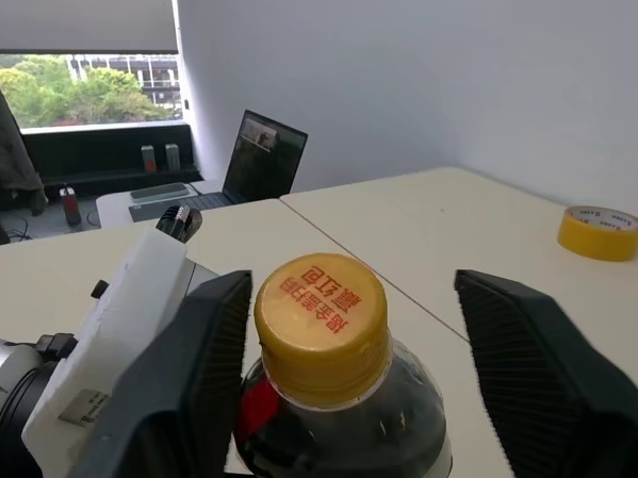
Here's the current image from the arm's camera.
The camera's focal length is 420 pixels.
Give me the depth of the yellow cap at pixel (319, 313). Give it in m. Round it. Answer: approx. 0.08 meters
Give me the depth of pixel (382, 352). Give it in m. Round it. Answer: approx. 0.08 meters
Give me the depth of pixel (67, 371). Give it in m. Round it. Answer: approx. 0.10 meters
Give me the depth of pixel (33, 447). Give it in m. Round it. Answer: approx. 0.10 meters
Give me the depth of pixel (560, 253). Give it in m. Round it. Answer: approx. 0.50 meters
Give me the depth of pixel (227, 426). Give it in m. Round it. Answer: approx. 0.07 meters
